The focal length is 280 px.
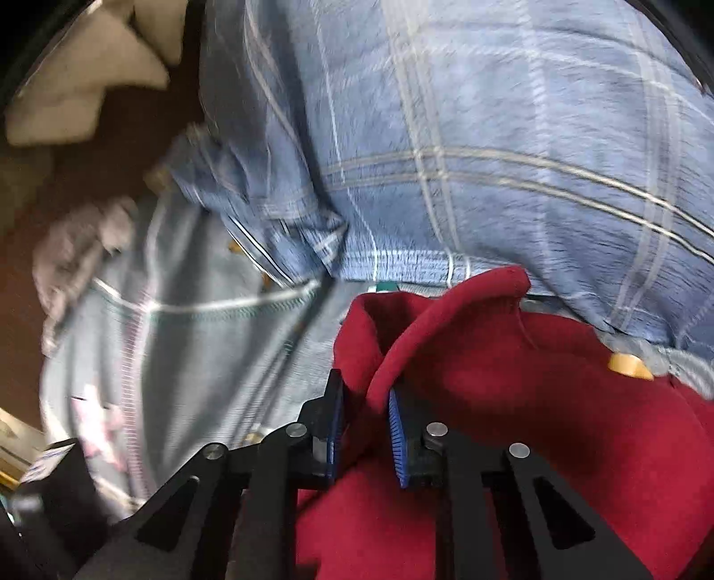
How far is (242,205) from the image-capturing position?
245 mm

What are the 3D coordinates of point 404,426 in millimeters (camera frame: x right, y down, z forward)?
(13, 39, 80)

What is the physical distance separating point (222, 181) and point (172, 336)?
16.0 cm

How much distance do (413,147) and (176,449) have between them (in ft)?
1.017

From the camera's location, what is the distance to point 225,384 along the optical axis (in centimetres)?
23.0

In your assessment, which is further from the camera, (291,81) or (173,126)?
(173,126)

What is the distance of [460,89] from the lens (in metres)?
0.125

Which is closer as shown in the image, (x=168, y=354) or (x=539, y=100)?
(x=539, y=100)

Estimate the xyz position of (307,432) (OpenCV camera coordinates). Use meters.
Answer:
(-0.016, 0.039, 0.076)

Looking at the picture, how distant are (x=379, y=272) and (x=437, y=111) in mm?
185

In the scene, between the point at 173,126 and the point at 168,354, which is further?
the point at 173,126

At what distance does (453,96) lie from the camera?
130mm

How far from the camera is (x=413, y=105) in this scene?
0.495 ft

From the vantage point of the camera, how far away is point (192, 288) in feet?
0.767

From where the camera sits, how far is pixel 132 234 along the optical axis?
0.690ft

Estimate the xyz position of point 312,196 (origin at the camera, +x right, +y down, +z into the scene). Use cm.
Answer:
(-4.6, -10.2, 24.2)

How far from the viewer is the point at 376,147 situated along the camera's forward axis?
0.191m

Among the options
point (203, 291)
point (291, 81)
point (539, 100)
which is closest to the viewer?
point (539, 100)

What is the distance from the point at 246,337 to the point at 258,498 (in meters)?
0.230

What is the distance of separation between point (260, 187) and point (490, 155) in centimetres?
20.4

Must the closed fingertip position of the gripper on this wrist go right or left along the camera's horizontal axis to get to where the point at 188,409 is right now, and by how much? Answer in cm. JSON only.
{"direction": "left", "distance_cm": 15.4}

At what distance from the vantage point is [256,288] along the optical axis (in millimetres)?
286

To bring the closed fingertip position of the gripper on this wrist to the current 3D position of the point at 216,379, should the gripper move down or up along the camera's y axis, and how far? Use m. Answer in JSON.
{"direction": "down", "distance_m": 0.035}

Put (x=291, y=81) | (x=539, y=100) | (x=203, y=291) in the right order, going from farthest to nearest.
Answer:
(x=203, y=291) > (x=291, y=81) > (x=539, y=100)

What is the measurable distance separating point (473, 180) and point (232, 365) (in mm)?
263

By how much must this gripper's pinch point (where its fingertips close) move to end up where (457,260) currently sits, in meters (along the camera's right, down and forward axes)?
(0.091, -0.078, 0.120)

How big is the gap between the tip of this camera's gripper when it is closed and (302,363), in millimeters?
159
